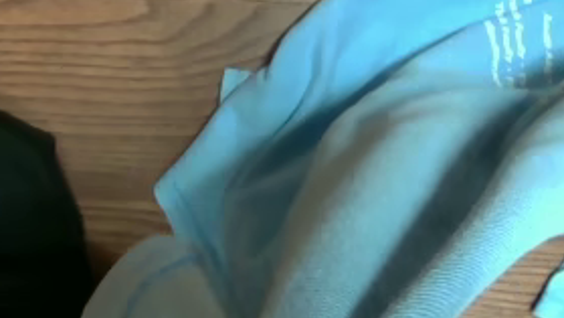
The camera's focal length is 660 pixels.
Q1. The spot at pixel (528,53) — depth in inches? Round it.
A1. Its depth is about 15 inches.

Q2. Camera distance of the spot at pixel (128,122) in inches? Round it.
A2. 16 inches.

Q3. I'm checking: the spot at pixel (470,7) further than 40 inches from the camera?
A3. no

